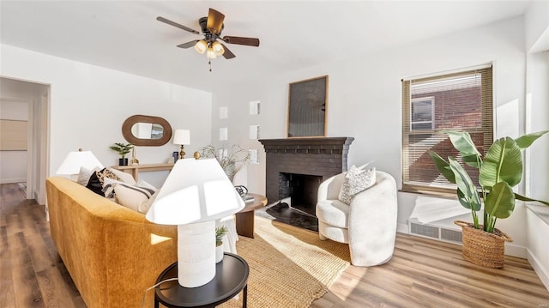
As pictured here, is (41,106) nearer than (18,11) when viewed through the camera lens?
No

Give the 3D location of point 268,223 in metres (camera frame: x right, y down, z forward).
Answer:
(-0.09, 1.02, 3.31)

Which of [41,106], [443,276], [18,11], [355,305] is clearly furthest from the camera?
[41,106]

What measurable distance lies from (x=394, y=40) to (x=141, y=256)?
134 inches

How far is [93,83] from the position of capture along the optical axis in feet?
12.4

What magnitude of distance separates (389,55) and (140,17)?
3.04m

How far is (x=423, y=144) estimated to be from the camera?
9.52 feet

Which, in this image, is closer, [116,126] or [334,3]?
[334,3]

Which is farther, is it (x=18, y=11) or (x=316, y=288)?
(x=18, y=11)

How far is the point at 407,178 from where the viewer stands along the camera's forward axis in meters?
2.99

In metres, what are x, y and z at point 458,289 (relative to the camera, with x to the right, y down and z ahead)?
(1.44, 1.06, 1.77)

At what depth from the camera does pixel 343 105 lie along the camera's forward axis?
3.43 meters

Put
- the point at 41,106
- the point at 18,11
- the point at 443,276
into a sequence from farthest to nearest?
the point at 41,106, the point at 18,11, the point at 443,276

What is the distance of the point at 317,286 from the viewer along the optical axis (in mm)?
1794

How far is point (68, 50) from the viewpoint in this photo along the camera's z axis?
3.17m

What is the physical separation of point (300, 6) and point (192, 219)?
218cm

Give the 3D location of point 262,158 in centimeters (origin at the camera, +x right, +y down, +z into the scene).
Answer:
(-23, 8, 441)

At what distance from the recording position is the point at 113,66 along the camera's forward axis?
3816 mm

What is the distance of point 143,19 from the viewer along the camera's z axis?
240 cm

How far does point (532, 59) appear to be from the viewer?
7.39 feet

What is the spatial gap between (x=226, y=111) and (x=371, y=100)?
3.13m

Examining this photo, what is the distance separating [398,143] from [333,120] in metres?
0.97

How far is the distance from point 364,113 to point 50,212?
153 inches
